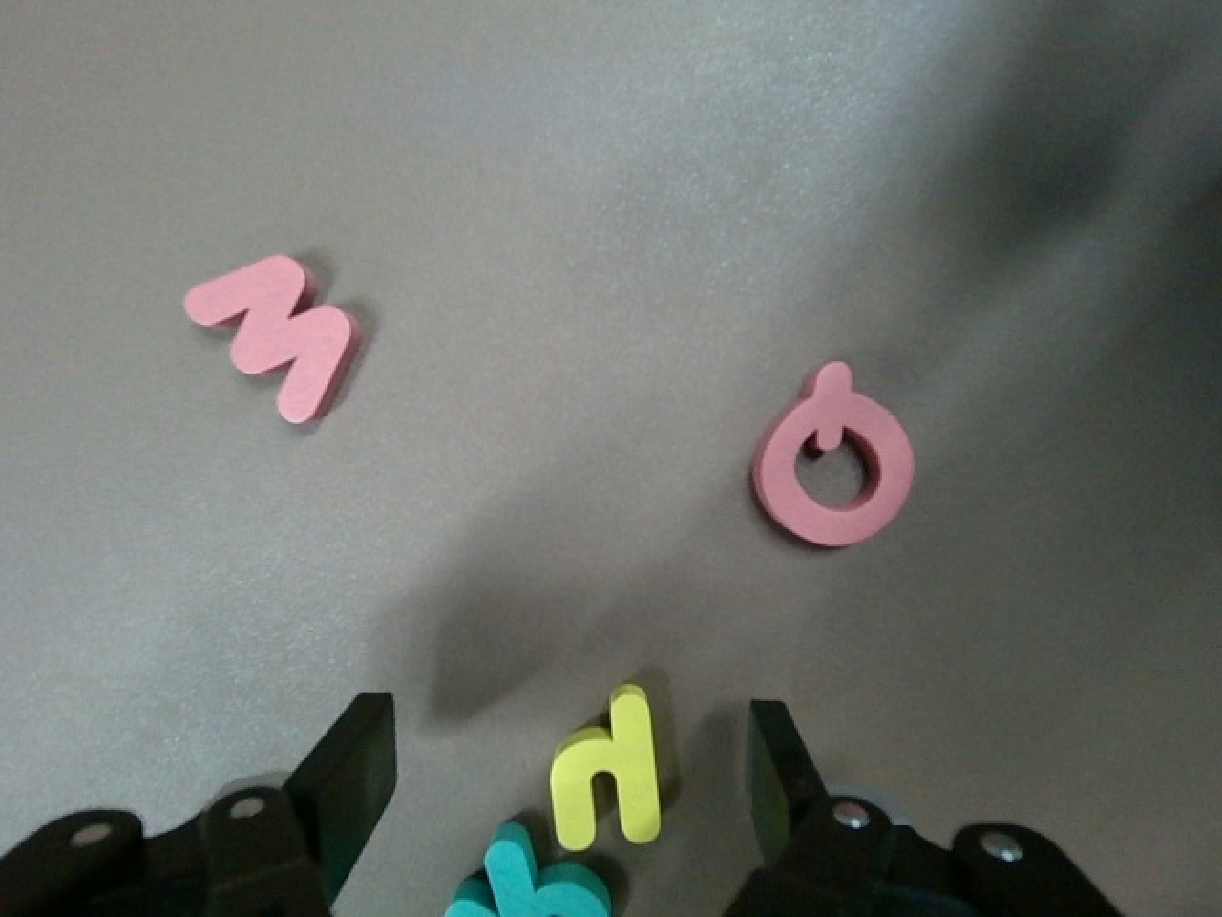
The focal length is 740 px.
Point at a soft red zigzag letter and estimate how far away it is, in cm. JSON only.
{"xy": [264, 297], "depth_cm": 15.3}
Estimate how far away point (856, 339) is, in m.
0.16
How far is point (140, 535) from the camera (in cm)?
16.3
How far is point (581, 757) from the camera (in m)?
0.16
